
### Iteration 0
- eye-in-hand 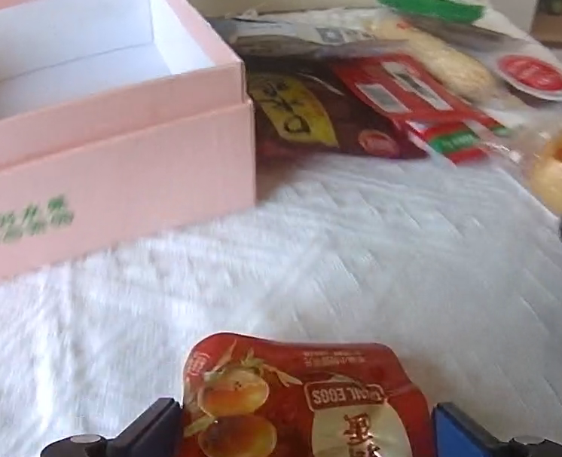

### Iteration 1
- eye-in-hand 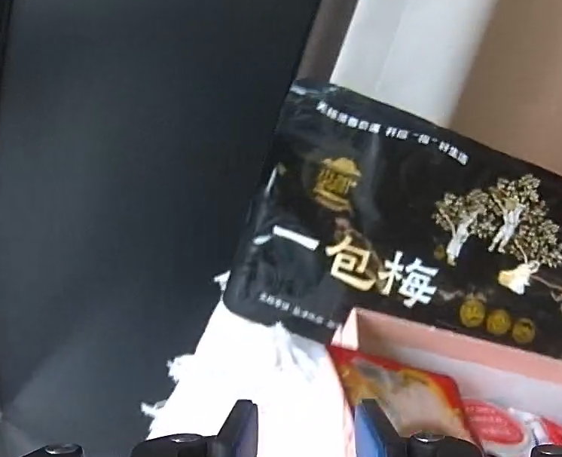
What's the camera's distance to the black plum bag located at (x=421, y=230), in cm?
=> 35.3
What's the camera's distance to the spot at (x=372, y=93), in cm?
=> 41.5
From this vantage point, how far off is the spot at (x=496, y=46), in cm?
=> 68.9
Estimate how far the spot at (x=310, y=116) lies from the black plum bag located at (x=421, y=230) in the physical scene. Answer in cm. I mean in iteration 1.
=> 10.0
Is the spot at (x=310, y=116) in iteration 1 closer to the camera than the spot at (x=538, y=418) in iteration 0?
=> No.
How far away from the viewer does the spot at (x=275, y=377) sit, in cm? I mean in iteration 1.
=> 33.1
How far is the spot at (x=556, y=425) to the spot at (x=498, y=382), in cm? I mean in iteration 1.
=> 4.9
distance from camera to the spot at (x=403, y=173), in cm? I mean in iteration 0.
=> 26.2
